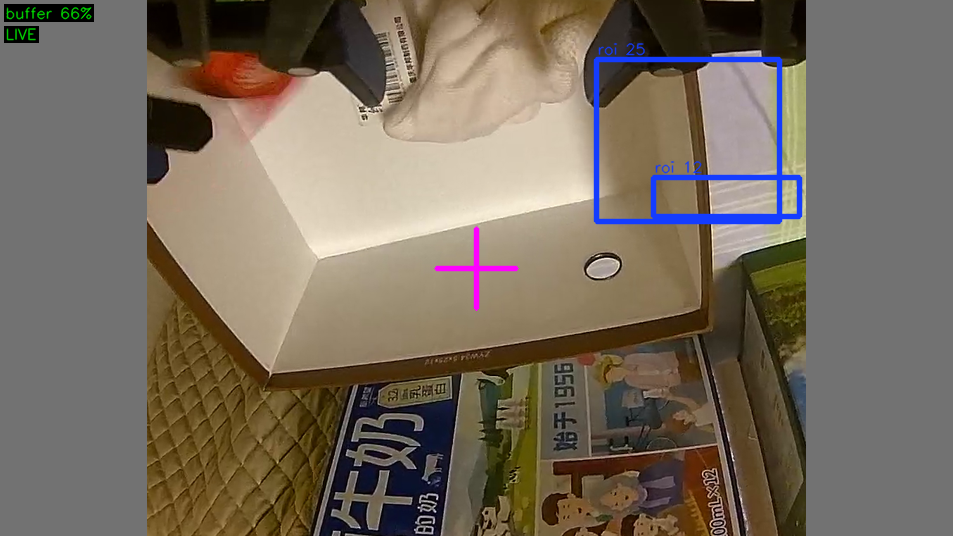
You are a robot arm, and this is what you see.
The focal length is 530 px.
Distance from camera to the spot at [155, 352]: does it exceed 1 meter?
No.
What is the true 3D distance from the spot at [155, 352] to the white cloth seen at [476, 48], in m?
It comes to 0.660 meters.
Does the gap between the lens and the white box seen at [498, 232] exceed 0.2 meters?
Yes.
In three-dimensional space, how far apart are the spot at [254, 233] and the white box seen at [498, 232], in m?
About 0.151 meters, straight-line.
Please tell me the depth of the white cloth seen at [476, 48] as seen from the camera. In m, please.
I'd say 0.206 meters.
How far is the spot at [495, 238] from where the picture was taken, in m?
About 0.315 meters.
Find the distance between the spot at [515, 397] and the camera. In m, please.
It's roughly 0.372 meters from the lens.
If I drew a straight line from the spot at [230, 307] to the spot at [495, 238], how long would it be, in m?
Somewhere around 0.161 meters.
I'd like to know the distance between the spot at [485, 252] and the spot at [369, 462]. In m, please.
Approximately 0.173 meters.
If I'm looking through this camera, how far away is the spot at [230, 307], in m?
Around 0.271 meters.
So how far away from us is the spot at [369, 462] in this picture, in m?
About 0.351 meters from the camera.
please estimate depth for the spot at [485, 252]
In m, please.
About 0.309 meters from the camera.
